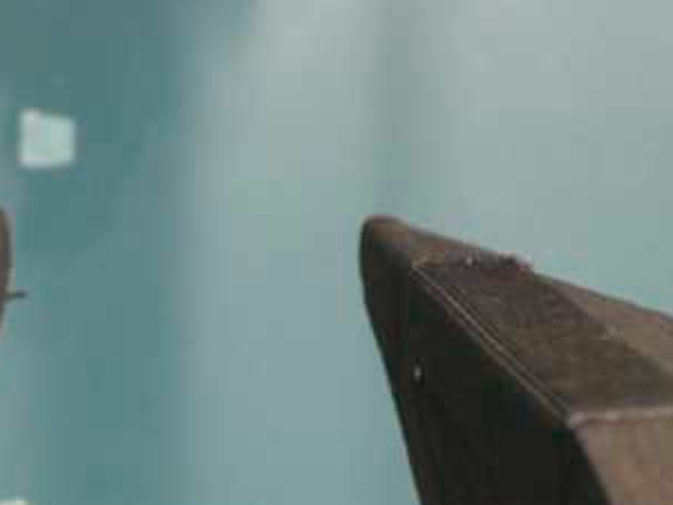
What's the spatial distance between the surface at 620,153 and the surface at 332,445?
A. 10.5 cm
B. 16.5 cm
A.
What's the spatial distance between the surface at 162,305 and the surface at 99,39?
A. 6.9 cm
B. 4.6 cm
A.
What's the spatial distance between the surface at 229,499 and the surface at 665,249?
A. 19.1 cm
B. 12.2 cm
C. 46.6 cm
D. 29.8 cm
B.
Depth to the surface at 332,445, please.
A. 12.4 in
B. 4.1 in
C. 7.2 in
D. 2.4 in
A.
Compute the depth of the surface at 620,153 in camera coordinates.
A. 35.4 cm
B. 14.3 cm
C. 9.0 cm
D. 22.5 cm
A.
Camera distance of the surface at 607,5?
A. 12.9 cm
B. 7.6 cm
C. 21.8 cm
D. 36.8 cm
D.
